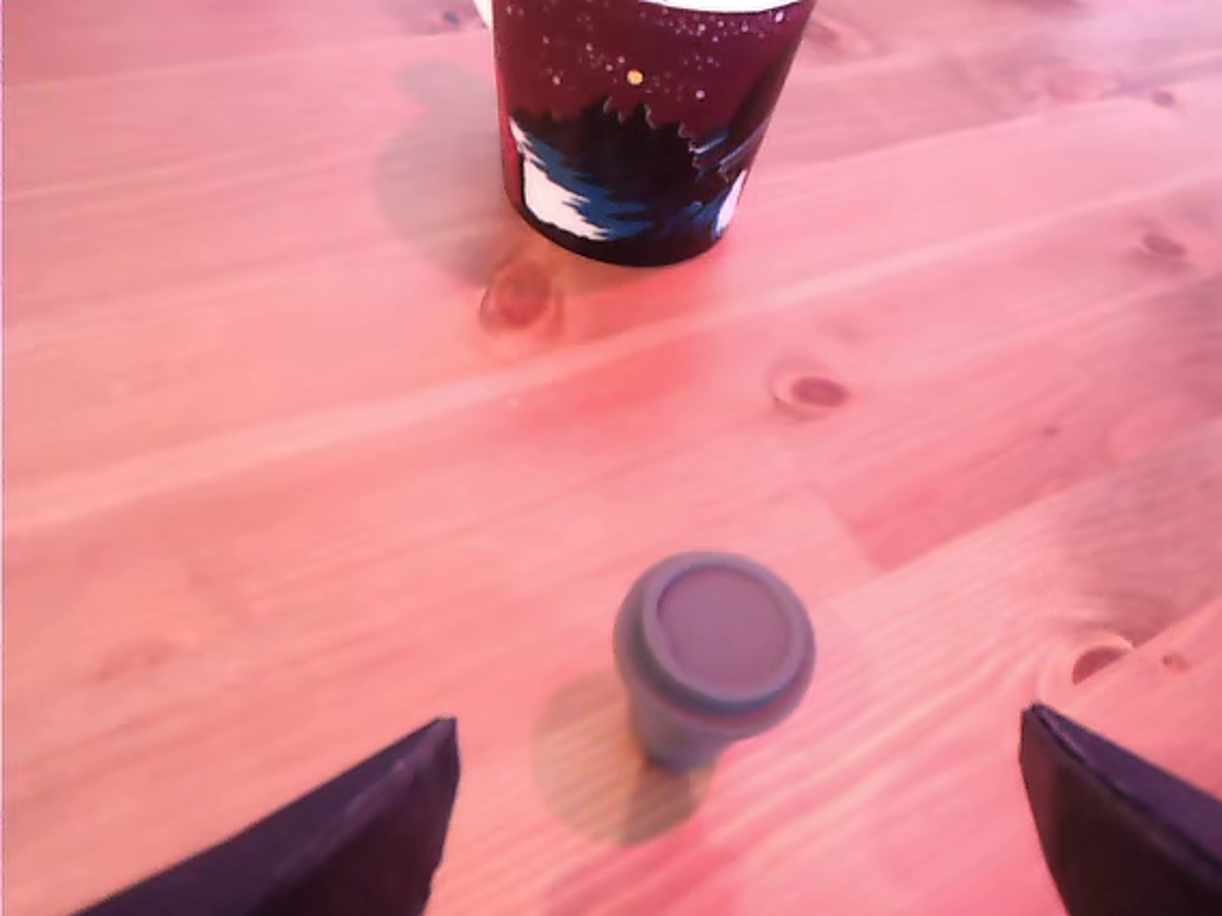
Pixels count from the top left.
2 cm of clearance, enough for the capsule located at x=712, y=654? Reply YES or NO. NO.
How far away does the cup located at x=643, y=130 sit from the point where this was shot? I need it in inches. 9.3 in.
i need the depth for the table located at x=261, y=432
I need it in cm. 22.2 cm.
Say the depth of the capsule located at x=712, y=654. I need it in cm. 16.4 cm.
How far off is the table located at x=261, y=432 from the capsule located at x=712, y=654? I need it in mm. 124 mm.
